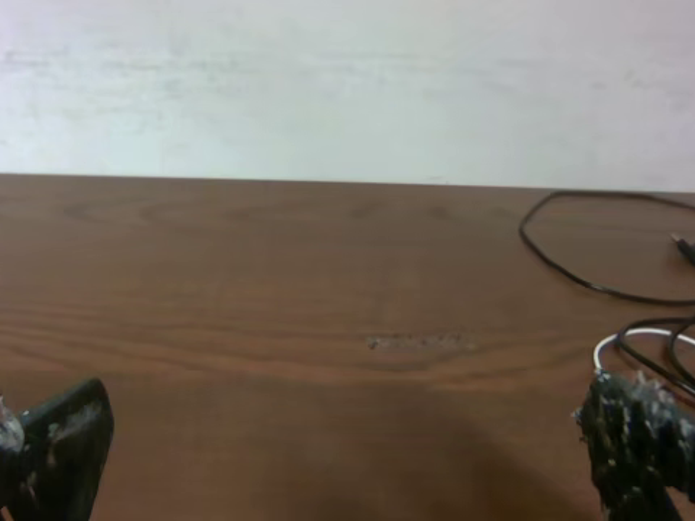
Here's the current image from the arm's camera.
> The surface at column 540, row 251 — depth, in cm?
Estimated at 47.7 centimetres.
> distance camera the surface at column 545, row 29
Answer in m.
Roughly 0.517 metres from the viewpoint.
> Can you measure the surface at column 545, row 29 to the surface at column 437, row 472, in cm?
Straight line: 47.9 centimetres.
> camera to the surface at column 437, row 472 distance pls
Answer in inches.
10.5 inches.
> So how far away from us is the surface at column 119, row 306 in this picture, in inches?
The surface at column 119, row 306 sits about 15.2 inches away.
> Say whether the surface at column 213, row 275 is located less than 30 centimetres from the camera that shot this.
nope
